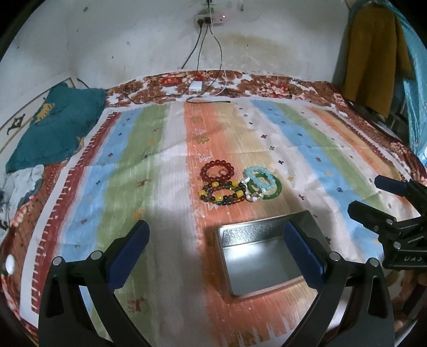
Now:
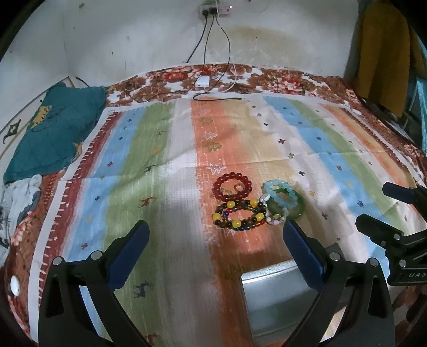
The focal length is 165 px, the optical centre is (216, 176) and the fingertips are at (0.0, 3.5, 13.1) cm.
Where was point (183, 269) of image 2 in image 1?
[171, 236]
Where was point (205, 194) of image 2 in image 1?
[193, 177]
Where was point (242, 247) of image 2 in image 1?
[224, 218]
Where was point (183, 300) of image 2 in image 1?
[170, 262]
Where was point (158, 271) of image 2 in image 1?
[149, 238]
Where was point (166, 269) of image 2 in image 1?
[156, 236]
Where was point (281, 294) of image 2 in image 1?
[258, 262]
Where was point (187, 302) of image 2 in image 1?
[173, 265]
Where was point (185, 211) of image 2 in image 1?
[175, 189]
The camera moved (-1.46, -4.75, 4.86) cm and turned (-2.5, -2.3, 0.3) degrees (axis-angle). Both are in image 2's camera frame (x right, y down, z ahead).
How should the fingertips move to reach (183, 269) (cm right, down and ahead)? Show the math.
Match in image 1: (171, 236)
Lens distortion: too large to triangulate
Estimated depth ≈ 20.4 cm
Right of the camera ≈ -4.7 cm
Down from the camera ≈ 13.4 cm
From the fingertips = (right, down, depth) - fingertips = (-4.7, 13.4, 20.4) - (0.0, 3.5, 13.1) = (-4.7, 9.9, 7.3) cm
Between the fingers? no
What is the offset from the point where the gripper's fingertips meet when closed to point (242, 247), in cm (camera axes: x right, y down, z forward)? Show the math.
Match in image 1: (224, 218)
Lens distortion: too large to triangulate
Estimated depth ≈ 23.3 cm
Right of the camera ≈ 4.0 cm
Down from the camera ≈ 10.9 cm
From the fingertips = (right, down, depth) - fingertips = (4.0, 10.9, 23.3) - (0.0, 3.5, 13.1) = (4.0, 7.4, 10.2) cm
Between the fingers? no
